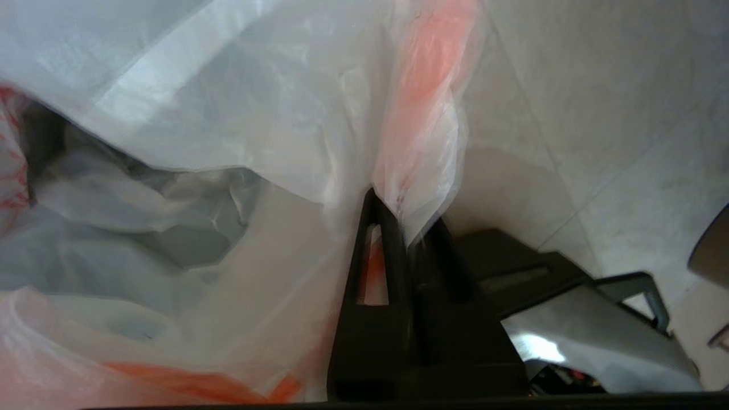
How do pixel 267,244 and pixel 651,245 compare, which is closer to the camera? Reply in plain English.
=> Pixel 267,244 is closer to the camera.
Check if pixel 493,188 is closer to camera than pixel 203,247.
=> No.
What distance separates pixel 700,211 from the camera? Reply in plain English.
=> Close to 31.2in.
